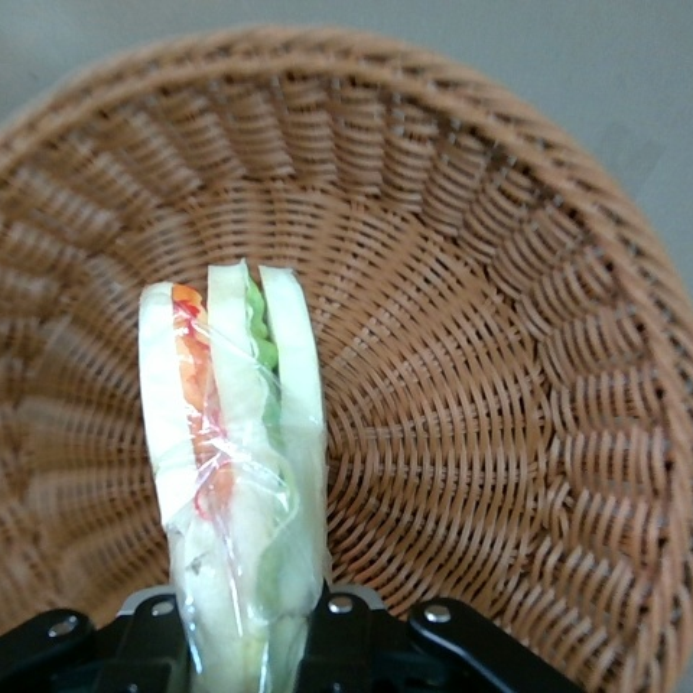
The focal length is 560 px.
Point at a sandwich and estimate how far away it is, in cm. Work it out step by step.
Location: (233, 404)
Edges: (156, 487), (324, 470)
Size in the image = √((324 − 156)² + (487 − 470)²) = 169 px
Actual size ≈ 4.5 cm
Depth = focal length × actual size / size in the image = 560 × 4.5 / 169 = 14.9 cm
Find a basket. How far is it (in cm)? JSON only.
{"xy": [527, 439], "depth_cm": 21.9}
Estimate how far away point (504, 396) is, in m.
0.217
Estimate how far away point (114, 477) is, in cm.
23.3
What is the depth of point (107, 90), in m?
0.185
